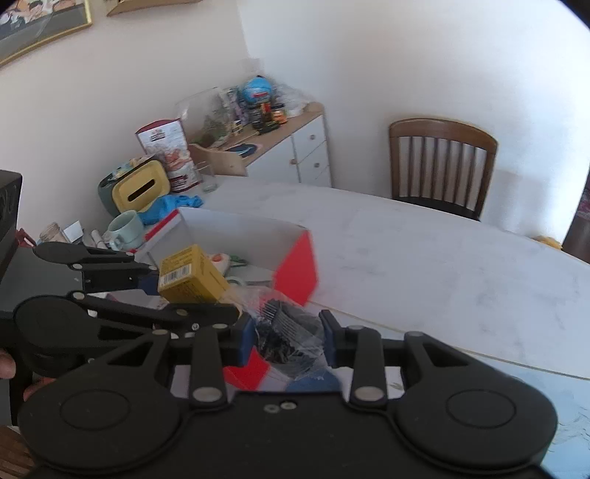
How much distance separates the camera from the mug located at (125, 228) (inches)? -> I'd say 22.0 in.
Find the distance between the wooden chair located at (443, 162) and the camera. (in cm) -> Close to 96.1 cm.
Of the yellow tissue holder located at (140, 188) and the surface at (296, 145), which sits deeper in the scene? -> The surface at (296, 145) is farther.
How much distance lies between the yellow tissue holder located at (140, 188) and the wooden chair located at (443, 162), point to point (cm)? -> Roughly 110.2 cm.
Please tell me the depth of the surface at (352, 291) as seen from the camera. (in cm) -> The surface at (352, 291) sits about 41.2 cm away.
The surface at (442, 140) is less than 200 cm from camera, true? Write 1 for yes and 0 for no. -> 1
